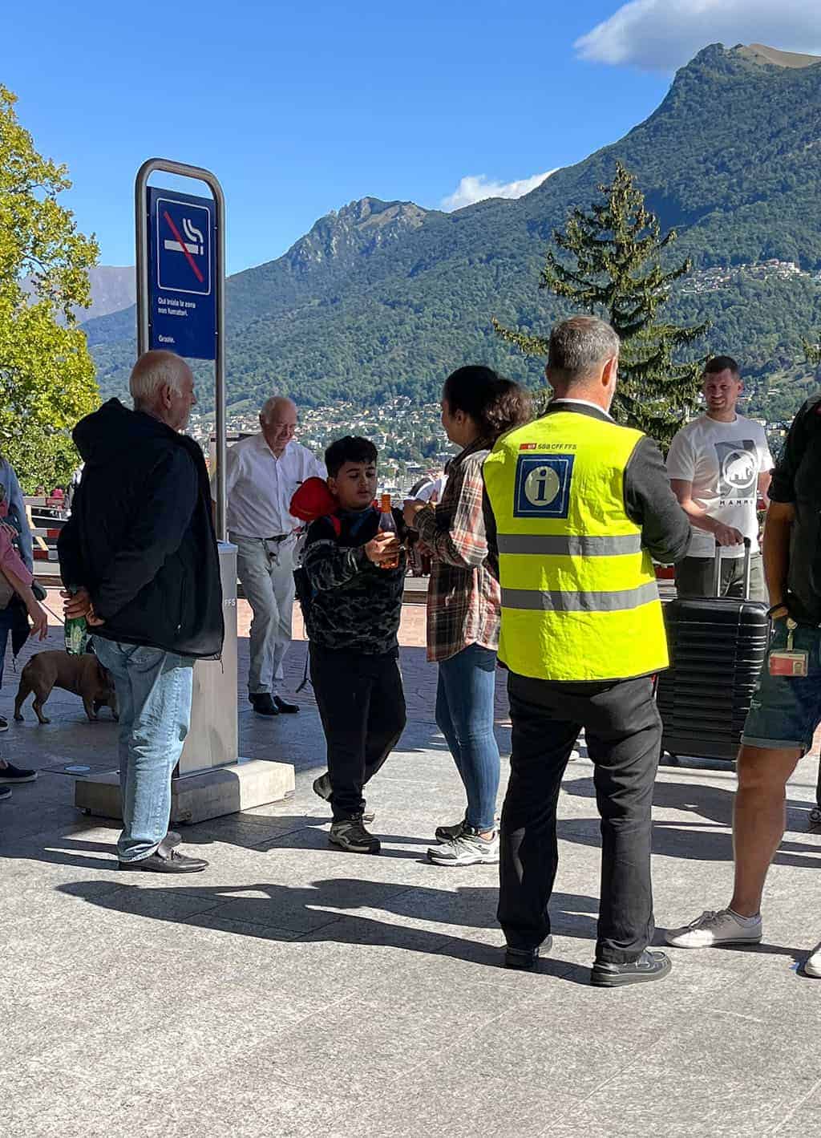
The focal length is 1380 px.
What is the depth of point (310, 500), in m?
5.355
